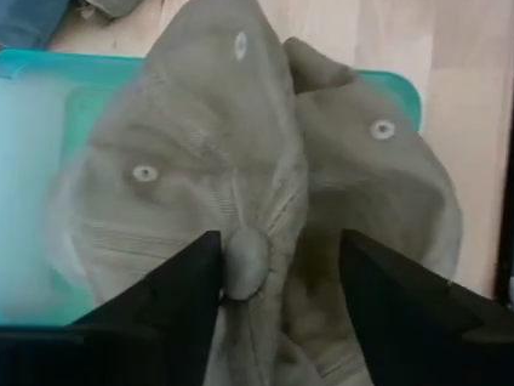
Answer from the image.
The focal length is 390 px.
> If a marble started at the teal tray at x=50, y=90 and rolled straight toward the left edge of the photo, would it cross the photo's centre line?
no
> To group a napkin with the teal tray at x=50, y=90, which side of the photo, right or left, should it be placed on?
left
